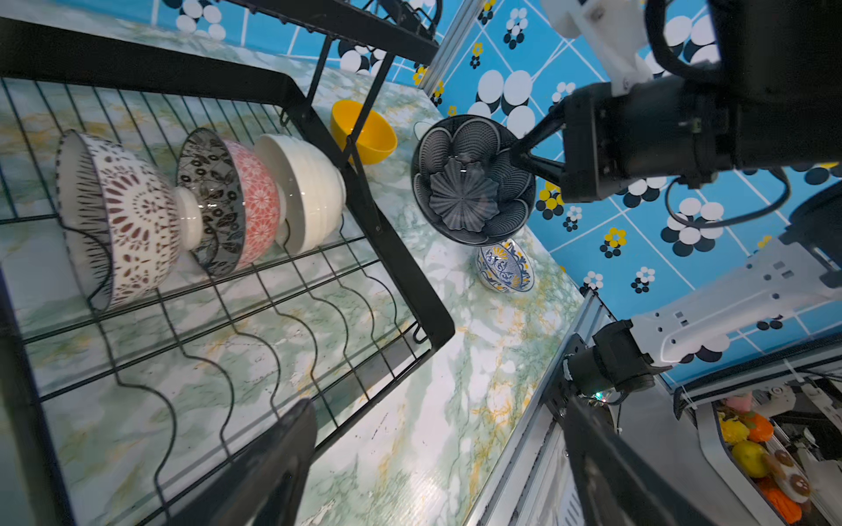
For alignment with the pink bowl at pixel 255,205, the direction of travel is left.
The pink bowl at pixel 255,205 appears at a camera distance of 0.23 m.
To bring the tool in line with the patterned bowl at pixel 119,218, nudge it left.
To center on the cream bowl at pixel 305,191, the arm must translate left.
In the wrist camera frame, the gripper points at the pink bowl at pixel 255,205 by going up.
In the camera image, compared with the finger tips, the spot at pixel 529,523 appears lower.
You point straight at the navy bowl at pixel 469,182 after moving 0.04 m to the right and 0.01 m up.
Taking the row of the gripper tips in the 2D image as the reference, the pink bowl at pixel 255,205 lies above it.
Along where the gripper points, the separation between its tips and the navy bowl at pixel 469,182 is 0.23 m.
